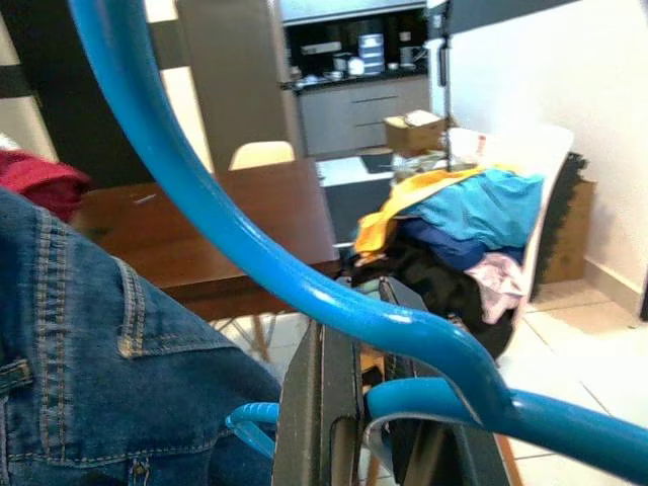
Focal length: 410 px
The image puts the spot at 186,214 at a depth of 61 mm.
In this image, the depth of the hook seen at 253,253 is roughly 59 mm.
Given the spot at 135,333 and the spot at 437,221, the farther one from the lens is the spot at 437,221.
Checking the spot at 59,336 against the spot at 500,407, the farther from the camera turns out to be the spot at 59,336.
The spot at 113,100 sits 63 mm from the camera.
